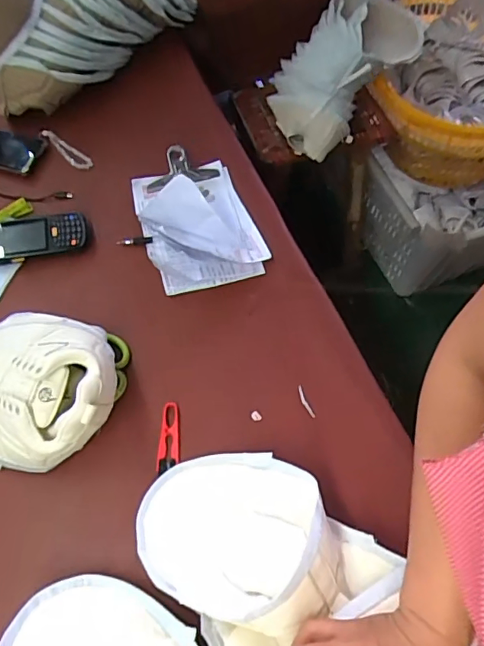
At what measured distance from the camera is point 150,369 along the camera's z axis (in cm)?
65.4

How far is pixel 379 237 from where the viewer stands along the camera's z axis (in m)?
1.400

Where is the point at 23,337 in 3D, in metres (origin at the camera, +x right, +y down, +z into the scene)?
(-0.265, 0.017, 0.606)

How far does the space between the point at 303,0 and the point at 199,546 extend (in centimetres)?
109.3

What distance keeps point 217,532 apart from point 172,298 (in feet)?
1.019

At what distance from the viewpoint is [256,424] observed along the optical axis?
2.086 ft

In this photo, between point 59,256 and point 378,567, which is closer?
point 378,567

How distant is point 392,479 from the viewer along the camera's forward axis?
23.87 inches

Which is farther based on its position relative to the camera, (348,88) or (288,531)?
(348,88)

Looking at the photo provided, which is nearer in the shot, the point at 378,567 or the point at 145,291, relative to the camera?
the point at 378,567

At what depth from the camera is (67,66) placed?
81.8 centimetres

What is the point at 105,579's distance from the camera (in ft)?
1.763

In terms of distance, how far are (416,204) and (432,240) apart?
0.444 feet

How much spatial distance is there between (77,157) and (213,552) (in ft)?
2.063

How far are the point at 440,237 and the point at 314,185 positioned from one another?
1.135ft

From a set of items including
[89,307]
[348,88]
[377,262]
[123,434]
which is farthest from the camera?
[377,262]

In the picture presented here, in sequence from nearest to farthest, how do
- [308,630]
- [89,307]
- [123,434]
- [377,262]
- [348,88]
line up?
[308,630]
[123,434]
[89,307]
[348,88]
[377,262]

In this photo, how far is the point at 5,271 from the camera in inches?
27.71

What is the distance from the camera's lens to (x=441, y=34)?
1217 mm

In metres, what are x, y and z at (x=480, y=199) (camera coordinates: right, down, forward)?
(0.597, -0.310, 1.255)

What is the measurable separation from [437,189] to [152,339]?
932mm

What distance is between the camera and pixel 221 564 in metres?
0.529

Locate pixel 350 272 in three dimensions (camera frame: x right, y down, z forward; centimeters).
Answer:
(32.2, -15.1, 149.6)
